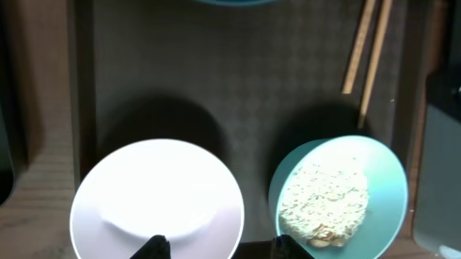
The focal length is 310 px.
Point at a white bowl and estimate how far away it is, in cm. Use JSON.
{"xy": [158, 212], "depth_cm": 25.8}
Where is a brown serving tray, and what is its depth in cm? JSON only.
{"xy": [244, 76], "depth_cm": 25.5}
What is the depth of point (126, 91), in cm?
23.7
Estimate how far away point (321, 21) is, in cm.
26.2
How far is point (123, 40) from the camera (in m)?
0.230
